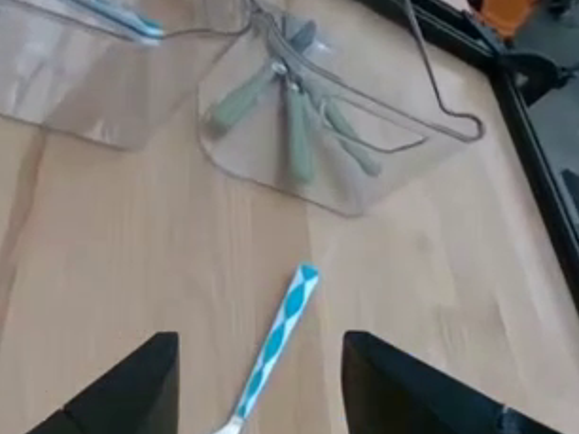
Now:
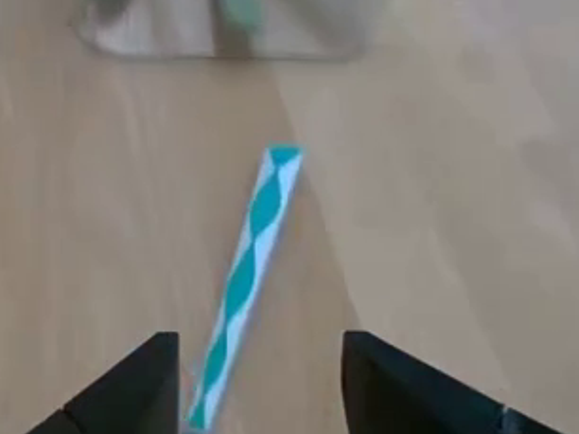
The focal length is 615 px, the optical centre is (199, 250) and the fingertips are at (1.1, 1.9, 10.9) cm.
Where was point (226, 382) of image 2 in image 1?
[259, 395]
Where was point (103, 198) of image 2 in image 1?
[203, 264]
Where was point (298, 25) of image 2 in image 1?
[328, 186]
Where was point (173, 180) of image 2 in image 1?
[243, 266]
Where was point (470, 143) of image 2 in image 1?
[408, 298]
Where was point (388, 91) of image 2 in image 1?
[371, 250]
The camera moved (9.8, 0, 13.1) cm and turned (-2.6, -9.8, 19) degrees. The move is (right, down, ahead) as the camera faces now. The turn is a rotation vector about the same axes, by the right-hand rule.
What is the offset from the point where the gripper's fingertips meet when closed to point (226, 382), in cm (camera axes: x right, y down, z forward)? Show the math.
Same point in image 1: (259, 395)
Lens distortion: small
Without the rotation = (259, 395) rotated by (2.6, 9.8, -19) degrees = (406, 325)
Parallax in x = 406 - 226 = 180 px
Pixels from centre = 406 - 199 = 207 px
Depth = (focal length * move right - pixels from centre * move ahead) / parallax = (615 * 9.8 - 207 * 13.1) / 180 = (6027 - 2711.7) / 180 = 3315.3 / 180 = 18.4 cm
Right of the camera = (x - centre x) * depth / focal length = (226 - 199) * 18.4 / 615 = 0.8 cm
Down from the camera = (y - centre y) * depth / focal length = (382 - 250) * 18.4 / 615 = 3.9 cm
Offset = (right, down, depth) - fingertips = (0.8, 3.9, 18.4) - (1.1, 1.9, 10.9) = (-0.3, 2.0, 7.5) cm
If I closed now, would that point be between the fingertips? no
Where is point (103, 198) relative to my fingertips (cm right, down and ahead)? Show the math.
Same point in image 1: (203, 264)
Lens distortion: small
Without the rotation = (203, 264) rotated by (2.6, 9.8, -19) degrees = (307, 217)
Parallax in x = 307 - 103 = 204 px
Pixels from centre = 307 - 199 = 108 px
Depth = (focal length * move right - pixels from centre * move ahead) / parallax = (615 * 9.8 - 108 * 13.1) / 204 = (6027 - 1414.8) / 204 = 4612.2 / 204 = 22.6 cm
Right of the camera = (x - centre x) * depth / focal length = (103 - 199) * 22.6 / 615 = -3.5 cm
Down from the camera = (y - centre y) * depth / focal length = (198 - 250) * 22.6 / 615 = -1.9 cm
Offset = (right, down, depth) - fingertips = (-3.5, -1.9, 22.6) - (1.1, 1.9, 10.9) = (-4.6, -3.8, 11.7) cm
If I closed now, would that point be between the fingertips? no
